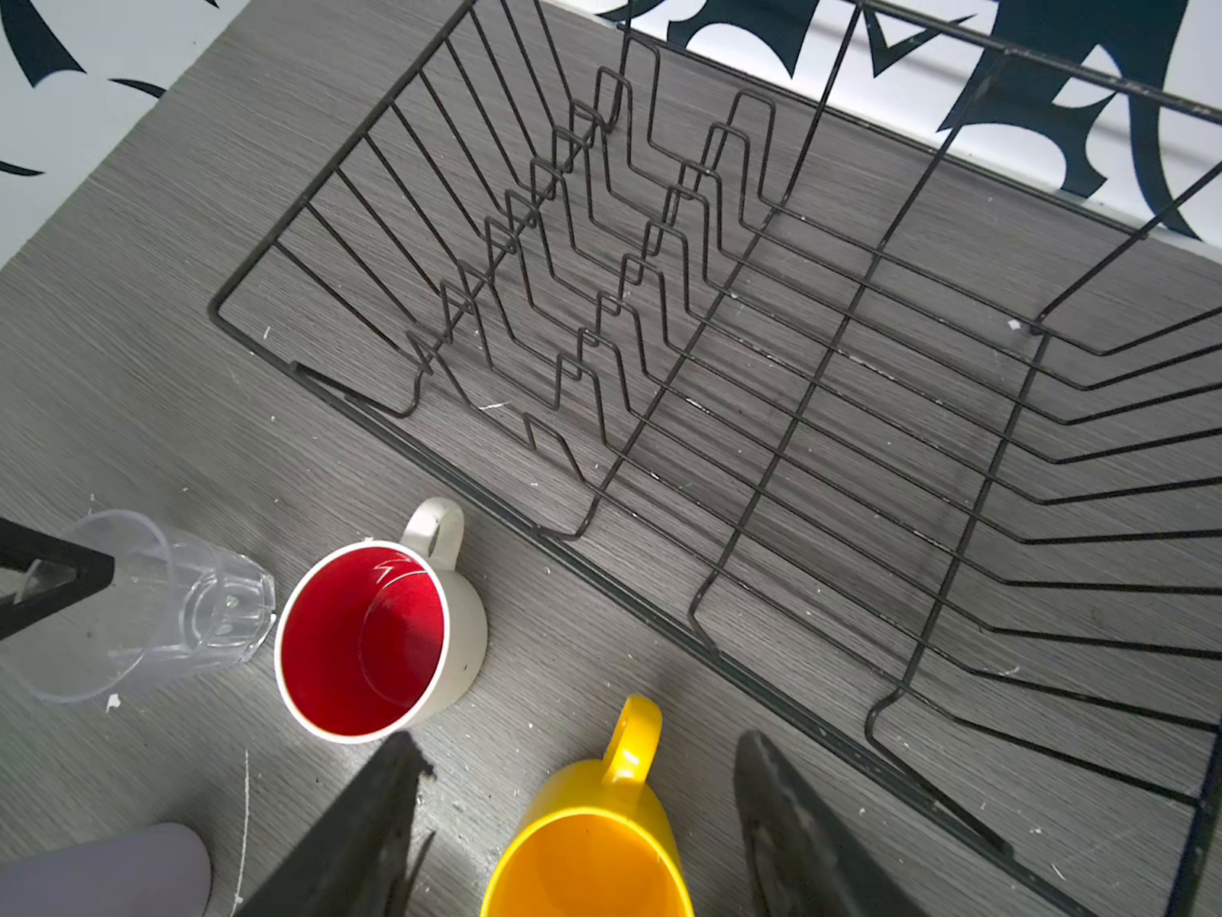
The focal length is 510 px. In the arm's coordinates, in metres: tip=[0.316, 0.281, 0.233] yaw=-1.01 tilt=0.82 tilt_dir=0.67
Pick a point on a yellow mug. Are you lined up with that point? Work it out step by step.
Yellow mug: at (593, 866)
Going straight down, the gripper lands at: (615, 689)
Offset right in the picture: about -0.013 m
Offset up in the picture: about -0.081 m
Picture right, in the arm's axes = (cos(yaw), sin(yaw)) = (cos(-1.01), sin(-1.01)) = (0.532, -0.847)
Picture up, in the arm's axes = (-sin(yaw), cos(yaw)) = (0.847, 0.532)
Move = offset right * picture right + offset up * picture up = -0.013 * (0.532, -0.847) + (-0.081) * (0.847, 0.532) = (-0.076, -0.032) m
New position = tip + move = (0.316, 0.281) + (-0.076, -0.032) = (0.240, 0.249) m
Length of the move = sqrt((-0.076)^2 + (-0.032)^2) = 0.082 m
Lined up (within 0.02 m)? 0.082 >= 0.02, so no
